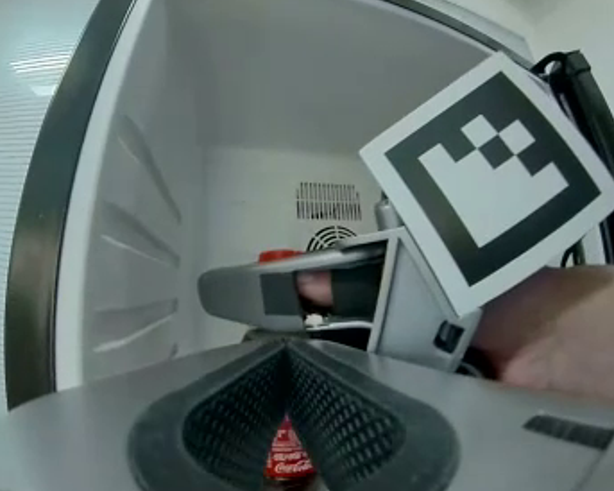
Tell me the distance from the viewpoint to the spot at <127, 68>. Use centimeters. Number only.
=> 8.4
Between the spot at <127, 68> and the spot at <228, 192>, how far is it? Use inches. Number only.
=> 8.5
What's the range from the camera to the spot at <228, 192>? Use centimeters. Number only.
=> 29.8
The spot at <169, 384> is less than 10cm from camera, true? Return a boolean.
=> True
